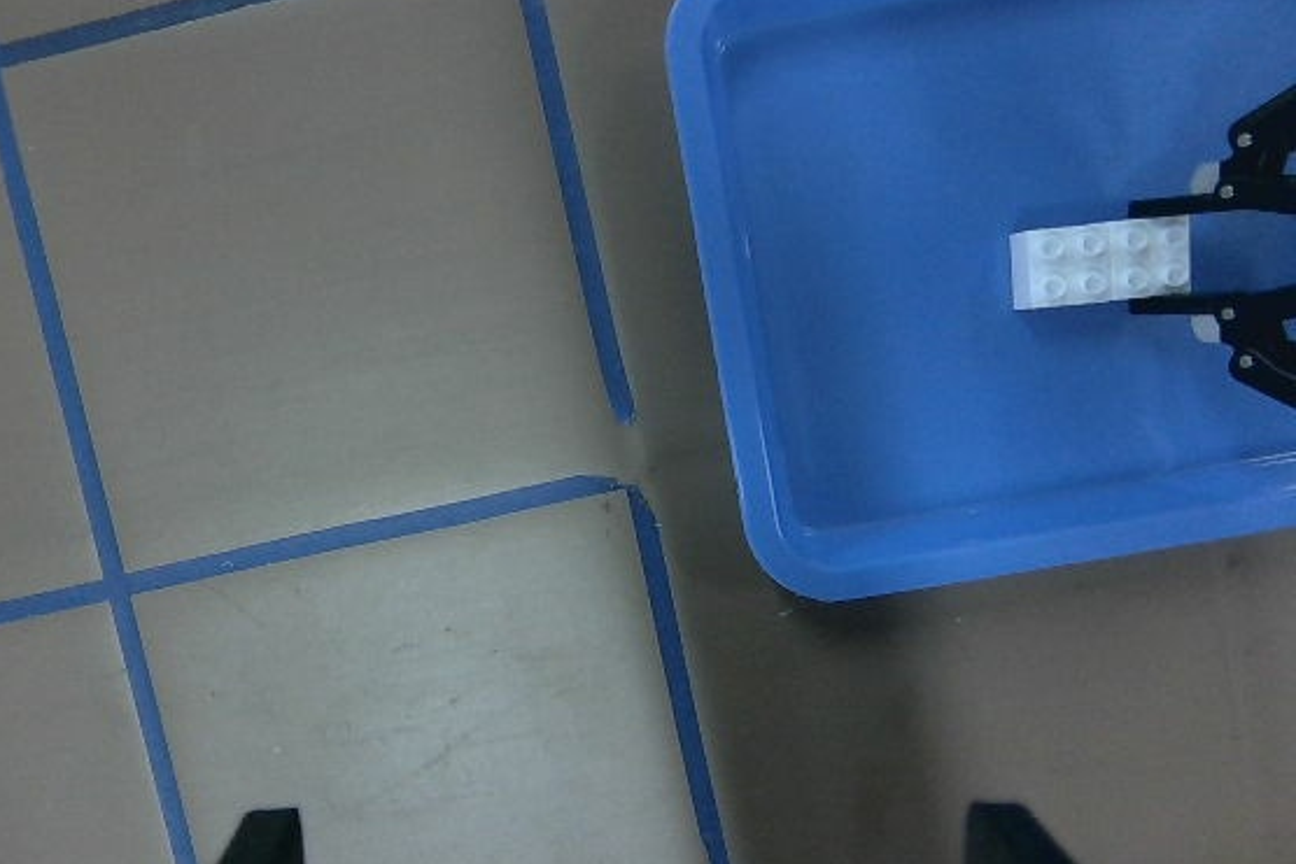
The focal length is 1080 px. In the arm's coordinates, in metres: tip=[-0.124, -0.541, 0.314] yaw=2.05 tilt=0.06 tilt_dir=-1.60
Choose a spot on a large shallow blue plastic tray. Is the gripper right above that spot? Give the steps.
Large shallow blue plastic tray: pixel (910, 89)
Spot straight below the gripper: (622, 504)
Gap right in the picture ~ 0.122 m
Gap up in the picture ~ 0.178 m
Picture right, in the arm's axes = (cos(yaw), sin(yaw)) = (cos(2.05), sin(2.05)) = (-0.461, 0.887)
Picture up, in the arm's axes = (-sin(yaw), cos(yaw)) = (-0.887, -0.461)
Move = gap right * picture right + gap up * picture up = 0.122 * (-0.461, 0.887) + 0.178 * (-0.887, -0.461) = (-0.214, 0.026) m
Target = tip + move = (-0.124, -0.541) + (-0.214, 0.026) = (-0.338, -0.515) m
Length of the move = sqrt((-0.214)**2 + 0.026**2) = 0.216 m
Lined up (within 0.02 m)? 0.216 >= 0.02, so no
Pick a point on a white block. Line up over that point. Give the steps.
White block: pixel (1113, 261)
Spot straight below the gripper: (622, 504)
Gap right in the picture ~ 0.199 m
Gap up in the picture ~ 0.104 m
Picture right, in the arm's axes = (cos(yaw), sin(yaw)) = (cos(2.05), sin(2.05)) = (-0.461, 0.887)
Picture up, in the arm's axes = (-sin(yaw), cos(yaw)) = (-0.887, -0.461)
Move = gap right * picture right + gap up * picture up = 0.199 * (-0.461, 0.887) + 0.104 * (-0.887, -0.461) = (-0.184, 0.129) m
Target = tip + move = (-0.124, -0.541) + (-0.184, 0.129) = (-0.308, -0.412) m
Length of the move = sqrt((-0.184)**2 + 0.129**2) = 0.225 m
Lined up already (within 0.02 m)? 0.225 >= 0.02, so no
